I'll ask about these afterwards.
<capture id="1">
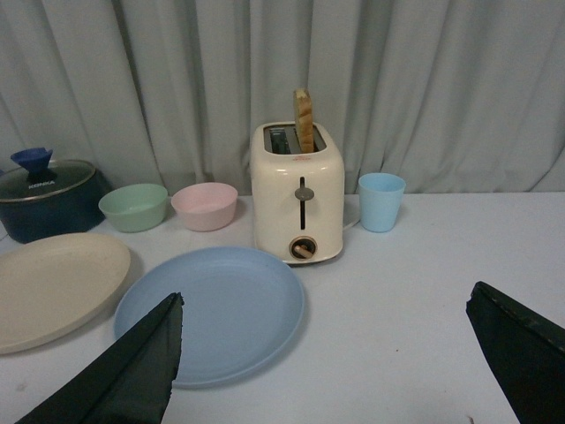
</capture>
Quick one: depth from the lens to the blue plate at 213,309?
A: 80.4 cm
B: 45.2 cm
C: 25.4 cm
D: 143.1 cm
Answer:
B
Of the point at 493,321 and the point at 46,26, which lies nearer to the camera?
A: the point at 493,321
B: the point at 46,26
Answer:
A
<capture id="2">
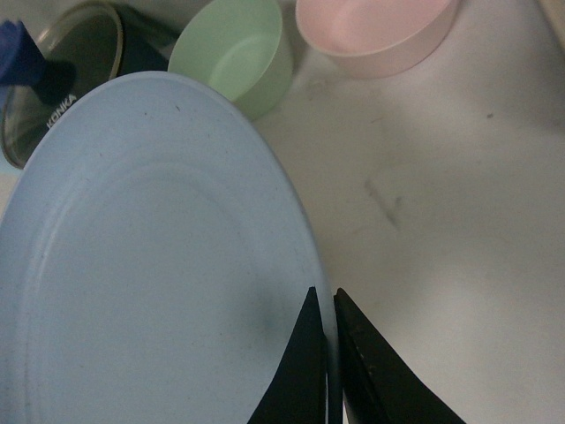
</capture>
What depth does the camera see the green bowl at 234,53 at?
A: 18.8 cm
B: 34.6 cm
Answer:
B
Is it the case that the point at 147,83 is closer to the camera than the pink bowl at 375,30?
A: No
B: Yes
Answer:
B
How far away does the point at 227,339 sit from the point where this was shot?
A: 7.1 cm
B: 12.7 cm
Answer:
B
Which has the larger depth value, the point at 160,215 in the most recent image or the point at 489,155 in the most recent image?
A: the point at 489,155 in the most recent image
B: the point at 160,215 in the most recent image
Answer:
A
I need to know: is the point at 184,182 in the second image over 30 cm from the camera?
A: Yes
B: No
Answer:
B
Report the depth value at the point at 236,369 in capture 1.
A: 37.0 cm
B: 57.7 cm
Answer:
A
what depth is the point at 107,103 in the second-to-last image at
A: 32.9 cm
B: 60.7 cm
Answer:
B
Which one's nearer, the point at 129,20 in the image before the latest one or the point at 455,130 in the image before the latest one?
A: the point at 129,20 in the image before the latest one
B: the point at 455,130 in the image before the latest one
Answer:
A
